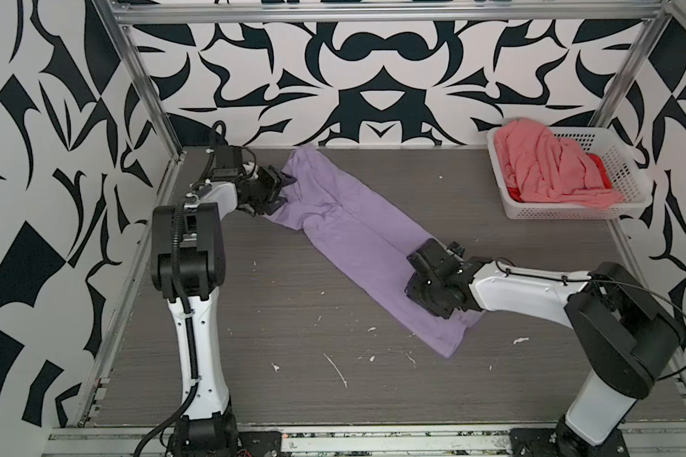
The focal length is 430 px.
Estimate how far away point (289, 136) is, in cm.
124.8
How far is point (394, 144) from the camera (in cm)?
127.3
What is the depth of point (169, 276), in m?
0.62
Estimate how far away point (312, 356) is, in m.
0.87
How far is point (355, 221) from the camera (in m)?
1.07
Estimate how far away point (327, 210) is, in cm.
107.2
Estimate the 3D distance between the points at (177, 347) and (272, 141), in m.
0.73
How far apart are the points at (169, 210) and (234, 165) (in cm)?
28.7
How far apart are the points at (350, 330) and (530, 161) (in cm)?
62.6
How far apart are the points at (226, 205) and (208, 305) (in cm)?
21.6
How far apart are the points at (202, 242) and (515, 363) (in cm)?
64.0
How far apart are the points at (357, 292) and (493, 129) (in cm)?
55.2
